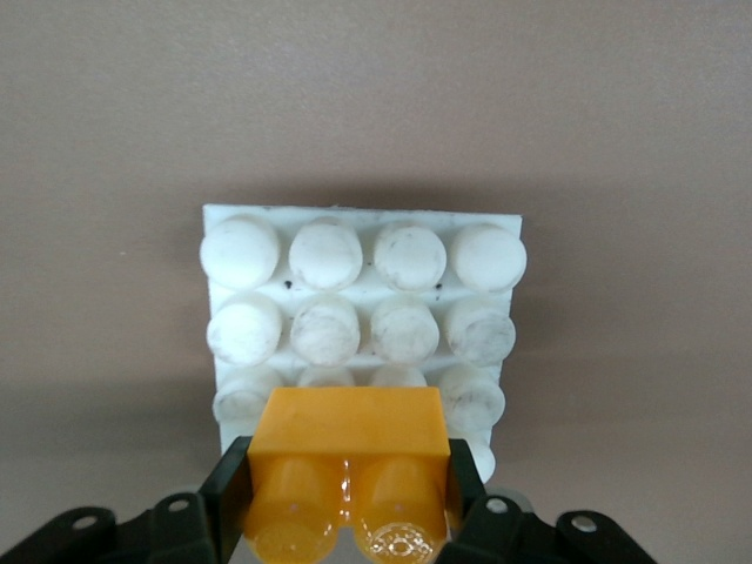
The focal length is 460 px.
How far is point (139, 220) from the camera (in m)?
0.18
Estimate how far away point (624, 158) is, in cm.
19.4
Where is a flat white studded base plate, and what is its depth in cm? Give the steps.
Position in the image: (366, 319)
Edges: (205, 334), (511, 349)
Apparent size = sqrt((511 - 205)^2 + (349 - 334)^2) = 306 px
Real size ≈ 12.5 cm
Distance = focal length * real size / apparent size = 460 * 12.5 / 306 = 18.8 cm
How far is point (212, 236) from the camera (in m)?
0.17
